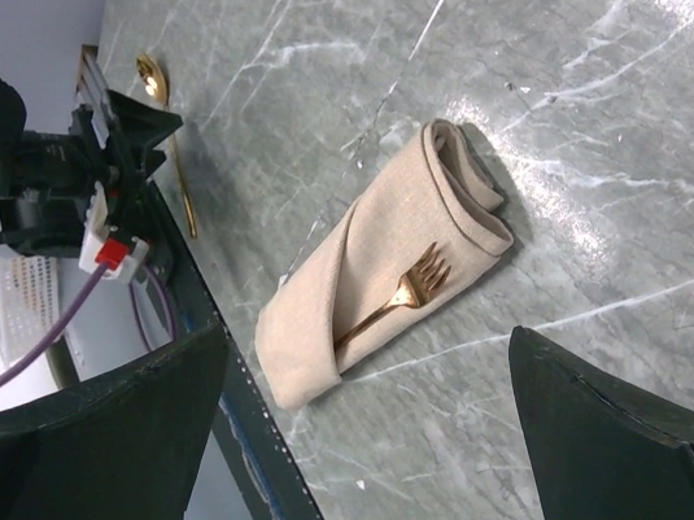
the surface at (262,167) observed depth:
45.1 cm
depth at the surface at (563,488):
10.1 cm
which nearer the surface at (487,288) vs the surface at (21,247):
the surface at (487,288)
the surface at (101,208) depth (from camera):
44.5 cm
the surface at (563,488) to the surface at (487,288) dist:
19.2 cm
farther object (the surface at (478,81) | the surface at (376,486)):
the surface at (376,486)
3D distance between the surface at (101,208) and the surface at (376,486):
32.1 cm
